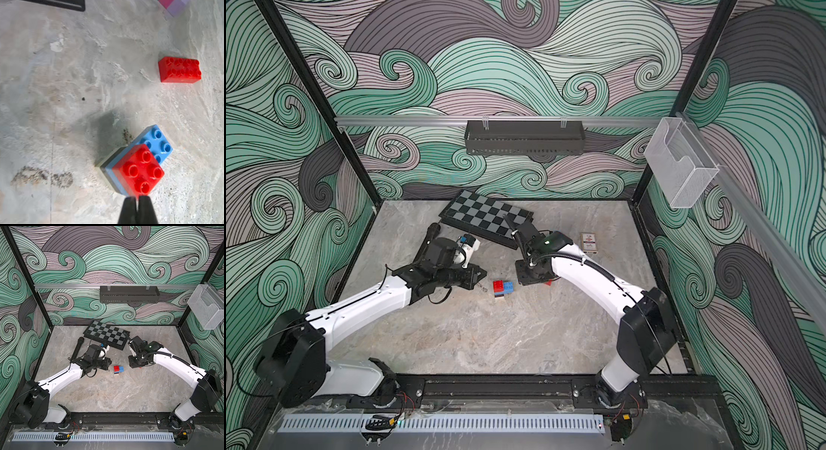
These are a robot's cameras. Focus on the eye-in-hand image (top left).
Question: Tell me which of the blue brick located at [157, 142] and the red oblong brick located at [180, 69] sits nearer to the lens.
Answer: The closer one is the blue brick.

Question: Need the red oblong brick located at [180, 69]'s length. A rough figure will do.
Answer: Around 65 millimeters, longest side.

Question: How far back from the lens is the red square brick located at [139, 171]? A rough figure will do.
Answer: 170 millimeters from the camera.

